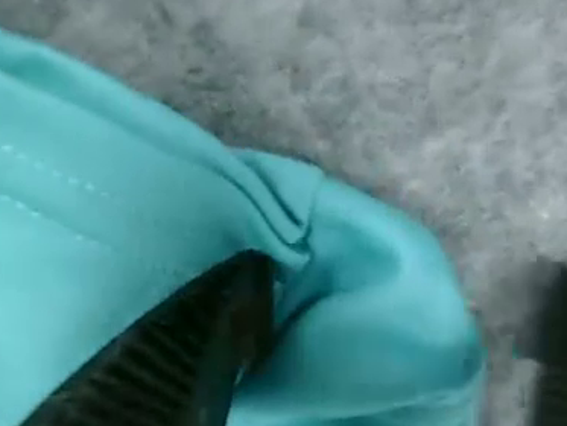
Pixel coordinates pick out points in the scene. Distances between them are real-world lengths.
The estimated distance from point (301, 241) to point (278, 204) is 0.8 cm.
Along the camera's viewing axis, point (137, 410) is 9.4 cm out.
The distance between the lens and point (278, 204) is 11.8 cm.
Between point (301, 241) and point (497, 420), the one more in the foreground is point (301, 241).
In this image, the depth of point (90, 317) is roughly 12.2 cm.
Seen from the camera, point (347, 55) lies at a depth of 11.2 cm.
